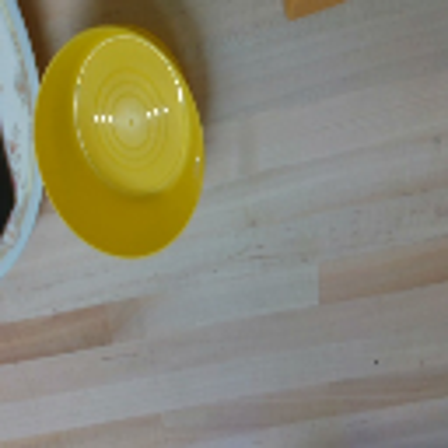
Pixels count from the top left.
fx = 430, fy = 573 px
### How wide is the yellow bowl from the gripper's point of view? Round it. Tell me briefly.
Maybe 4 inches.

### Let me know the depth of the yellow bowl. Round it. Tell me briefly.
That's 13 inches.

